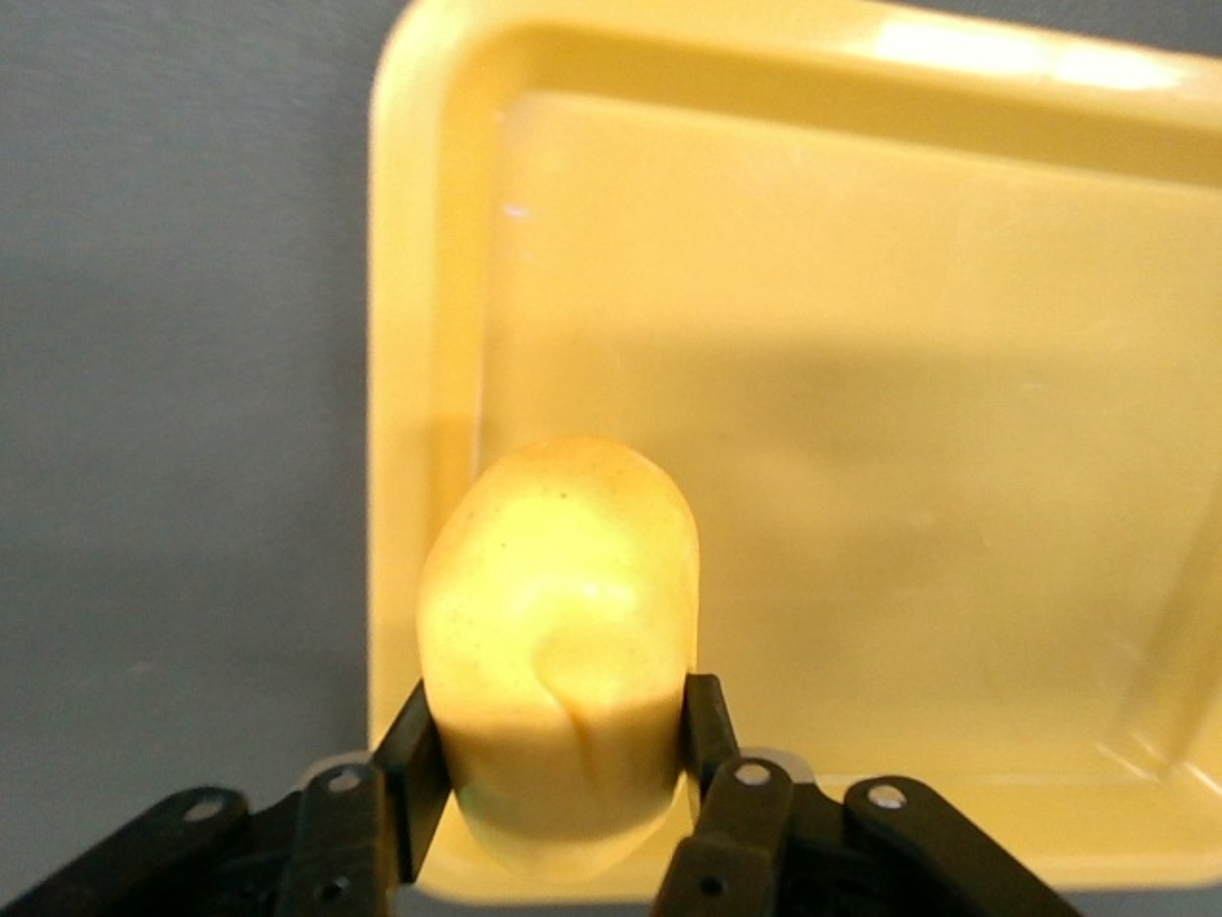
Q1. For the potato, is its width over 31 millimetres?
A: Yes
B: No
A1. A: Yes

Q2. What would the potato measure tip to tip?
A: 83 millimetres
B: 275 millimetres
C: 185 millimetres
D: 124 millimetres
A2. A: 83 millimetres

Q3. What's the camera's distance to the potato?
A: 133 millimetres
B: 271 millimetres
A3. A: 133 millimetres

